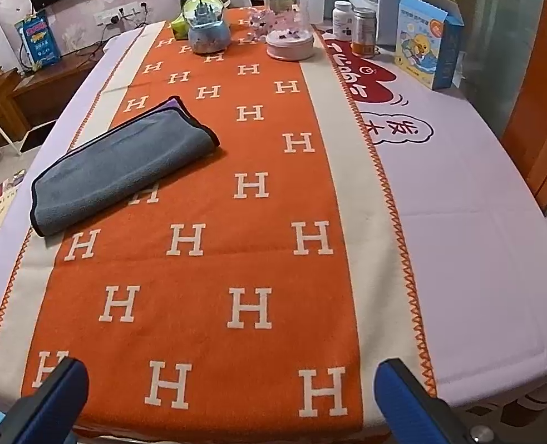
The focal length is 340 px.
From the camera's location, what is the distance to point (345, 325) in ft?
1.062

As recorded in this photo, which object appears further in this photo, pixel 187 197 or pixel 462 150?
pixel 462 150

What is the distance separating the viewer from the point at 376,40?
701 mm

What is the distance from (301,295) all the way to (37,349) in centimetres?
31.9

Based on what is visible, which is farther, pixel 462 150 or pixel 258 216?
pixel 462 150

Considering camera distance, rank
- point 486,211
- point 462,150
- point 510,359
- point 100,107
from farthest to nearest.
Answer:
point 100,107, point 462,150, point 486,211, point 510,359

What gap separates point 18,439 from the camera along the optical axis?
0.173 ft

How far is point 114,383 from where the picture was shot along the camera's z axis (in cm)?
29.0

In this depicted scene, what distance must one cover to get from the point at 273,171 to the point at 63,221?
0.996 ft

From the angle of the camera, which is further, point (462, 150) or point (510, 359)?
point (462, 150)

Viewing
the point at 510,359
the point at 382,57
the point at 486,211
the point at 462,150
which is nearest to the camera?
the point at 510,359

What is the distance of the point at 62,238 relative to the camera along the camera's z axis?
0.415 meters

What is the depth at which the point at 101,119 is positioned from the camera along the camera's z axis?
0.604 meters

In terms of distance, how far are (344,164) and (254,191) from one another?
133mm

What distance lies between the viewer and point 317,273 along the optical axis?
0.363 meters

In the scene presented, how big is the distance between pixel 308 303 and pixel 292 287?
2.5 cm

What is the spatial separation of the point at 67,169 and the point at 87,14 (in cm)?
220.3

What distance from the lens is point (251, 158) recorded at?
0.485 m

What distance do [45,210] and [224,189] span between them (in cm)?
26.3

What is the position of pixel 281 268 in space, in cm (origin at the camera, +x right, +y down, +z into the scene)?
(0.9, 5.0, 36.9)

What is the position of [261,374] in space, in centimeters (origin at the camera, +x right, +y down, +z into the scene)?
(-0.9, 14.2, 29.6)

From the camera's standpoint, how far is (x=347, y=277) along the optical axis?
0.358 meters

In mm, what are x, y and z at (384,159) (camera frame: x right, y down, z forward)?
(162, -93, 474)
